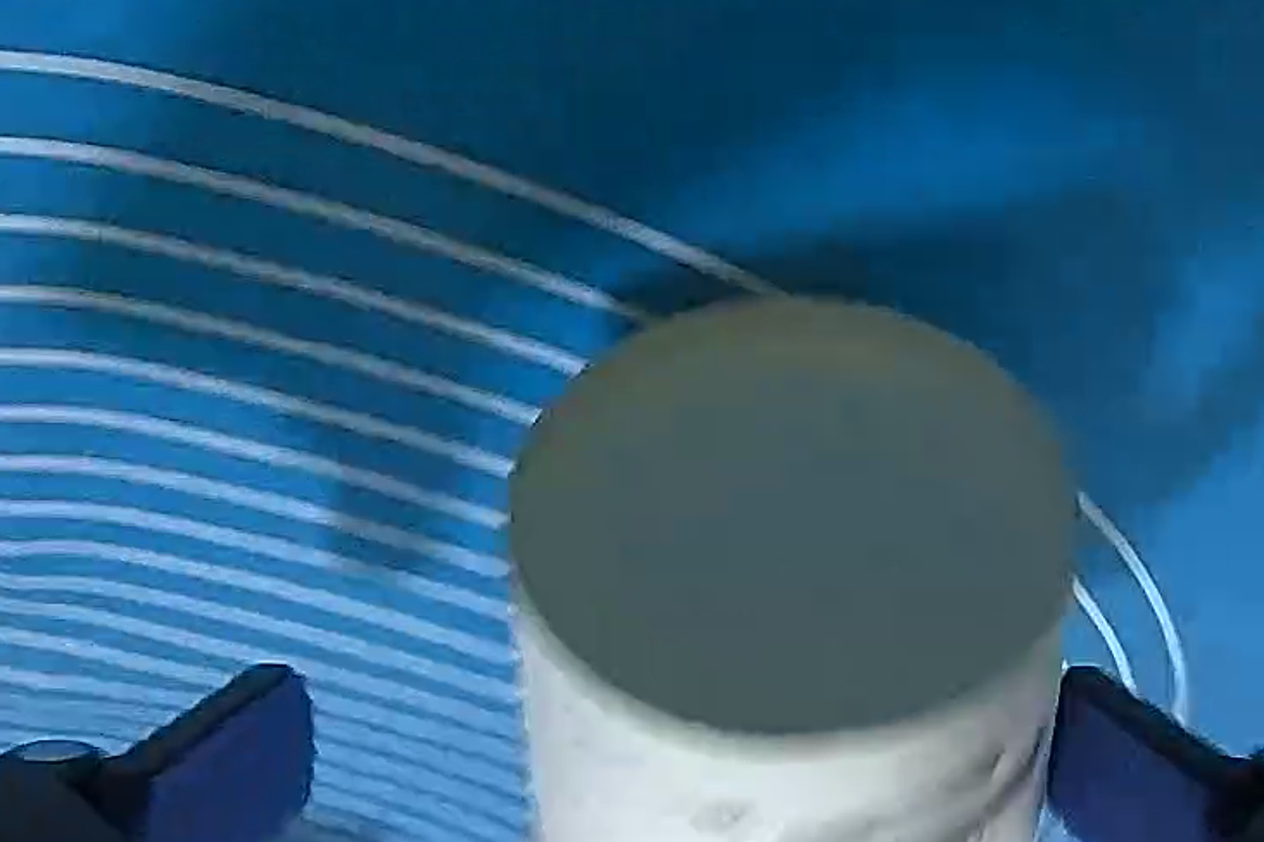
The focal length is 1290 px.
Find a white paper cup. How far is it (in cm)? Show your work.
Pixel: (791, 532)
Edges: (522, 674), (1059, 666)
Apparent span = √((1059 − 522)² + (674 − 666)²) = 537 px
Physical span ≈ 4.2 cm
Distance = focal length × physical span / apparent span = 1290 × 4.2 / 537 = 10.1 cm
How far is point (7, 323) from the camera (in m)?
0.118
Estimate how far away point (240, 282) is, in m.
0.119
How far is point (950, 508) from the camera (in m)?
0.100
